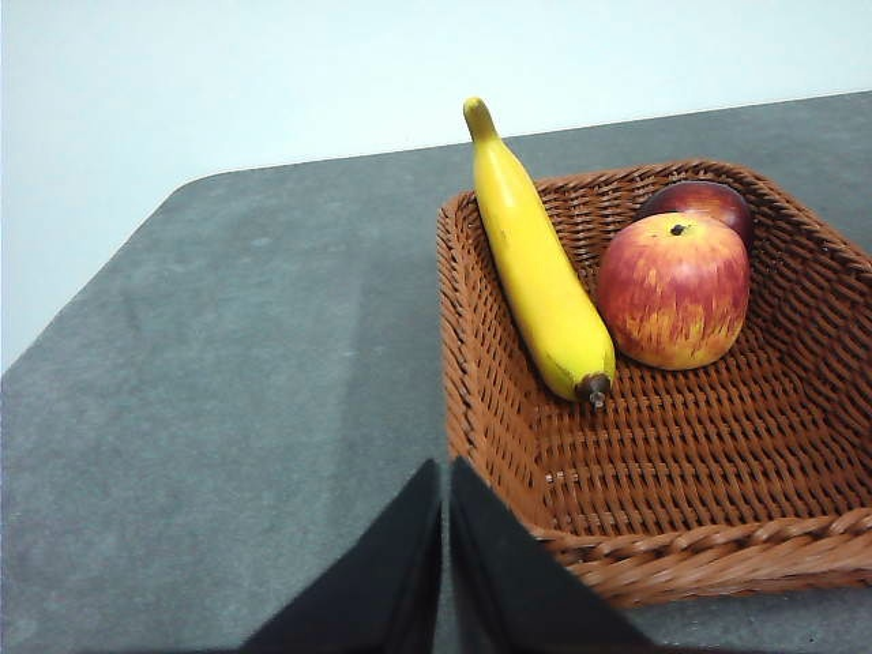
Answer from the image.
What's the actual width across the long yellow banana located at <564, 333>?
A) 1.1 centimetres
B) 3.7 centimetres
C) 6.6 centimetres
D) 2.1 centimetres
B
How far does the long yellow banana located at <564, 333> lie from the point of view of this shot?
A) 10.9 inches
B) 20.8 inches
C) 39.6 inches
A
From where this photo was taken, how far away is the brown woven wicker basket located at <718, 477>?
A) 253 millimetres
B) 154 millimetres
A
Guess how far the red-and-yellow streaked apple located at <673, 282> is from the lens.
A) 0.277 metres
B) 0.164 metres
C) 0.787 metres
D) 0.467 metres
A
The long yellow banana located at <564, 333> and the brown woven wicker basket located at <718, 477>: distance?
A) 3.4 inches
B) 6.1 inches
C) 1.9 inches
A
